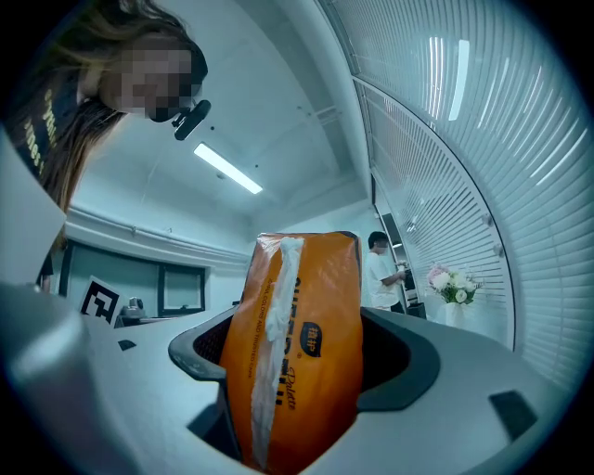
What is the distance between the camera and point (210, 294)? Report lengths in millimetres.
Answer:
I'd estimate 2506 millimetres.
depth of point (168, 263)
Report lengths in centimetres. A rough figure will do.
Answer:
209 centimetres, roughly.
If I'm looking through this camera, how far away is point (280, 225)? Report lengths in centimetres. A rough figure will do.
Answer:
That's 340 centimetres.
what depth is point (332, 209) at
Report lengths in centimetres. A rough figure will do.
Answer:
That's 281 centimetres.
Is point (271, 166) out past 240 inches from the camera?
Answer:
No.
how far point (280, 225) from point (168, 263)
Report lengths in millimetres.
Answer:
roughly 2550 millimetres
